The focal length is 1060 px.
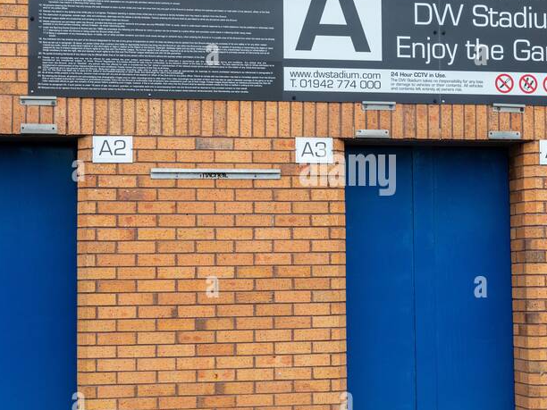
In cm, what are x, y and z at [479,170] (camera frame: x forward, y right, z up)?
(713, 140, 24)

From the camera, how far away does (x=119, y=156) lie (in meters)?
6.53

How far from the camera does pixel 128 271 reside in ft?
21.3

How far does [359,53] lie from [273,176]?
97 centimetres

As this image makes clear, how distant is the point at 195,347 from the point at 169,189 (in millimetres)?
975

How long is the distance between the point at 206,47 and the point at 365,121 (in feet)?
3.59

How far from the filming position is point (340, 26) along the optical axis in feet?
22.1

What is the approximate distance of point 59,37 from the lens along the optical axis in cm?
656

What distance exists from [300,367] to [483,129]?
6.33 ft

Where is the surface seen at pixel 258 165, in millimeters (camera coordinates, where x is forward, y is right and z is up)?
(6619, -90, 245)

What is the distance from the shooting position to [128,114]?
6552mm

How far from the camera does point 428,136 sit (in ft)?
22.1

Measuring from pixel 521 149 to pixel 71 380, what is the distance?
3.27 m

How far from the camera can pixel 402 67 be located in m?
6.76

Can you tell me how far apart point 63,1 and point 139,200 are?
1.30m

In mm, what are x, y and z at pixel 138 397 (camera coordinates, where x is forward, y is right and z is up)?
(6435, -812, -1158)

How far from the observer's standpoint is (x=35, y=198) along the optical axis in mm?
6834

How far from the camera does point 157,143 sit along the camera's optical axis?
656 cm
